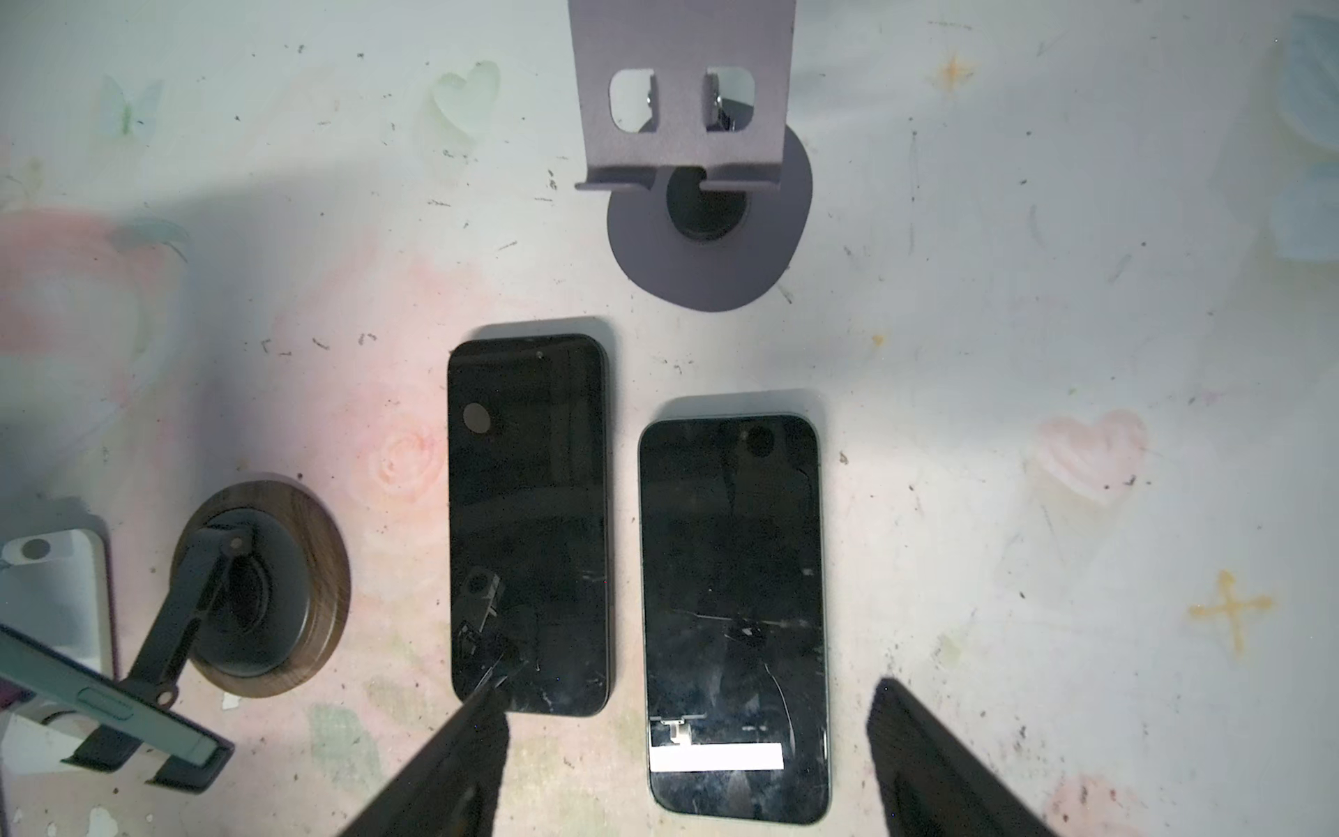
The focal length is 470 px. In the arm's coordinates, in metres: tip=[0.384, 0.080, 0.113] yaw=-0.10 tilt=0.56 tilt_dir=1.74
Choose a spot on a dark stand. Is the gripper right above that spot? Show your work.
Dark stand: pixel (323, 572)
Where the gripper would land: (717, 588)
Gap right in the image: about -0.181 m
Gap up in the image: about -0.001 m
Image right, in the arm's axes = (cos(yaw), sin(yaw)) = (cos(-0.10), sin(-0.10)) = (0.995, -0.100)
Image up, in the arm's axes = (-sin(yaw), cos(yaw)) = (0.100, 0.995)
Move = gap right * image right + gap up * image up = -0.181 * (0.995, -0.100) + (-0.001) * (0.100, 0.995) = (-0.180, 0.017) m
Target = tip + move = (0.384, 0.080) + (-0.180, 0.017) = (0.204, 0.097) m
Distance to move = sqrt((-0.180)^2 + 0.017^2) = 0.181 m
Lined up (within 0.02 m)? 0.181 >= 0.02, so no
